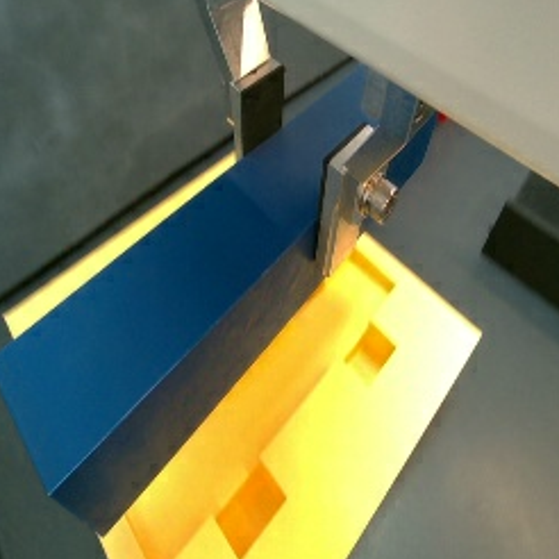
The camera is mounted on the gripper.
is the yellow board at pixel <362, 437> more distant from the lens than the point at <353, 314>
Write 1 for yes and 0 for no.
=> 0
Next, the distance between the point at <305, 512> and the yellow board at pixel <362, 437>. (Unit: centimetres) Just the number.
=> 4.6
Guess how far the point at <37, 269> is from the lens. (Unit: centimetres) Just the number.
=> 31.8
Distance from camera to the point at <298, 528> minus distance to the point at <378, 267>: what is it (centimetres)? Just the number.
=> -8.9
